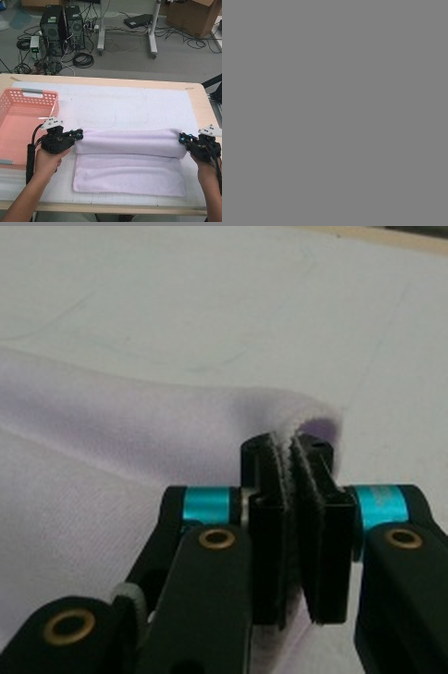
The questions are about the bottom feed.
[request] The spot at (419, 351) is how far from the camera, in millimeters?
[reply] Depth: 250 mm.
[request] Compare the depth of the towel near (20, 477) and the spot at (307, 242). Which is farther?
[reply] The spot at (307, 242) is deeper.
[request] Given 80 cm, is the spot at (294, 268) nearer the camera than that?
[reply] yep
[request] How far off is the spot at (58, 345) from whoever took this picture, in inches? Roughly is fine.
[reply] I'd say 11 in.
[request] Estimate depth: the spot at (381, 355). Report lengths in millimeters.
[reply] Somewhere near 250 mm.
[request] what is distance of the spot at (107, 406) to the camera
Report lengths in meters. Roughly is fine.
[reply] 0.19 m or so.
